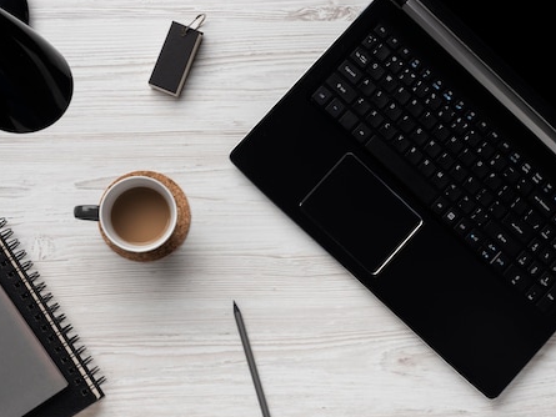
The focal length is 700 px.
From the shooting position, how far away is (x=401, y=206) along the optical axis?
0.80 meters

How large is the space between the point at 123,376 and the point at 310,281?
0.78 feet

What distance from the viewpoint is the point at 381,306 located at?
0.81 metres

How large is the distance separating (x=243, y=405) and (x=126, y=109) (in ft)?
1.20

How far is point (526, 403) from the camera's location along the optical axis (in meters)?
0.80

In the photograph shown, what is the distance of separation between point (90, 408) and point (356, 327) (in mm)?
314

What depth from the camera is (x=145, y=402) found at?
2.60 feet

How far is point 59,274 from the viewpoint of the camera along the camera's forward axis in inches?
31.7

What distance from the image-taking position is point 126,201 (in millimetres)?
753

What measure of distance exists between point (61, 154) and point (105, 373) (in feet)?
0.84

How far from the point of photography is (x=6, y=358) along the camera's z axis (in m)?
0.76

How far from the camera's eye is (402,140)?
2.64 ft

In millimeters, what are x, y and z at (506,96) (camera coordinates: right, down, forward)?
(266, -130, 811)

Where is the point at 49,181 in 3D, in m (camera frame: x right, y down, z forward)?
(-0.26, -0.03, 0.81)

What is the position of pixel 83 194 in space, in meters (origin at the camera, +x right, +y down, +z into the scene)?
(-0.22, -0.02, 0.81)

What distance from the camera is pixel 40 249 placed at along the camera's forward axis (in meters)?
0.81

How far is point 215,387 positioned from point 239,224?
19 cm

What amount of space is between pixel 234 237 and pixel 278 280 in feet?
0.23
